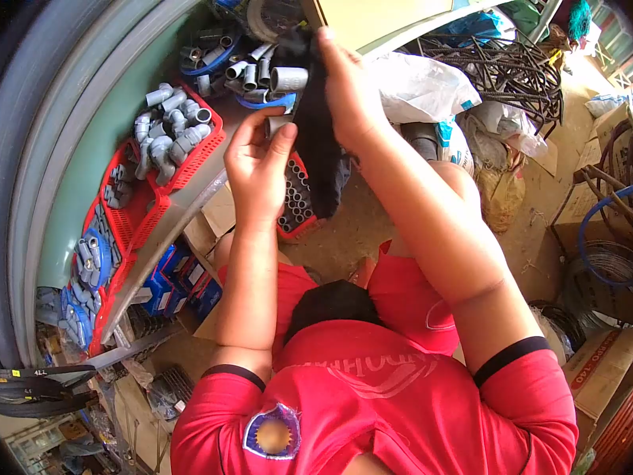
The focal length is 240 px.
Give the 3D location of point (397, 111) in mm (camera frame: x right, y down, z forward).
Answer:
(246, -389, 646)

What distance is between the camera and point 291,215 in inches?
32.39

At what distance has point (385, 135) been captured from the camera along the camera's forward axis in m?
0.223

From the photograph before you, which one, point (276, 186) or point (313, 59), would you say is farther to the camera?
point (276, 186)

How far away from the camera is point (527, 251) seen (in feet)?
3.031

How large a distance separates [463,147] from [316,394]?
2.973ft

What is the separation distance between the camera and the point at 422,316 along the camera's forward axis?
342mm

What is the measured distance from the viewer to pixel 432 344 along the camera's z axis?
340 mm

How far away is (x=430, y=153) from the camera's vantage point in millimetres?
668

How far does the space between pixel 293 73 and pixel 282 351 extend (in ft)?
1.554

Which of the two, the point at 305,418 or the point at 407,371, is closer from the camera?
the point at 305,418

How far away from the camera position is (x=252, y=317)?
332mm

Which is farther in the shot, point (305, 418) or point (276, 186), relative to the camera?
point (276, 186)

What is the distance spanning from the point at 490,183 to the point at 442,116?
1.682ft

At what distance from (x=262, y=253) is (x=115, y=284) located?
0.553 meters

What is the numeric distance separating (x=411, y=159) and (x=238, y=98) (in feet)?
1.219

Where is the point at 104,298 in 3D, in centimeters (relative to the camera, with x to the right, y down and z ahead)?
(-63.1, 17.4, 49.8)

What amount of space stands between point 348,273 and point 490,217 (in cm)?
73.1

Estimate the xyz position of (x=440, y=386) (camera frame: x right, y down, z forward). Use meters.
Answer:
(0.131, 0.156, 0.196)

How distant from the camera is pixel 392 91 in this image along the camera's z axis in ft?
2.123

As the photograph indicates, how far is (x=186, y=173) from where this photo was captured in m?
0.465
